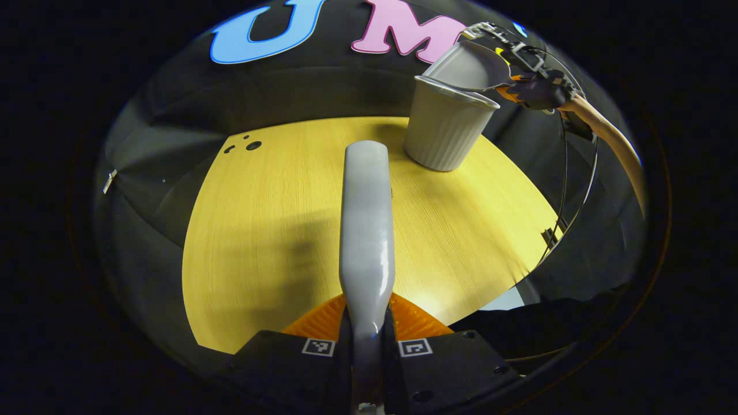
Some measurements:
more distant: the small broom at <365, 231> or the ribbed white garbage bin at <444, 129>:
The ribbed white garbage bin
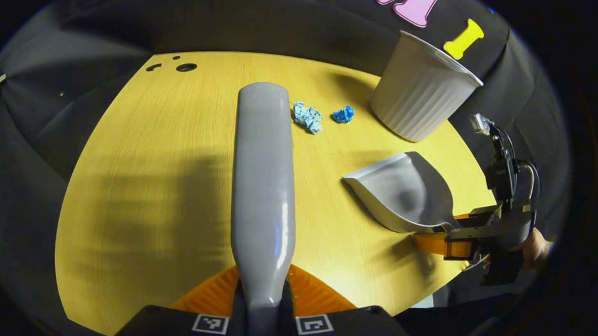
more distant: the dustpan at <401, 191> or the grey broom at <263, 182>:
The dustpan
